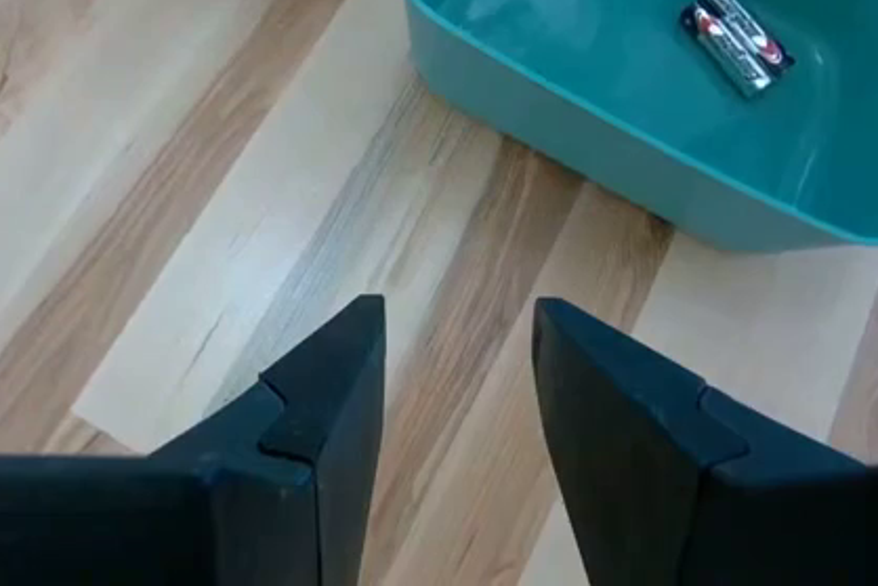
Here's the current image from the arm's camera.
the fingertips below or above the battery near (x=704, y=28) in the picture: below
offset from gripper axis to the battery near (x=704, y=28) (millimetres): 121 to the right, then 32 up
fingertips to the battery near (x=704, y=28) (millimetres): 244
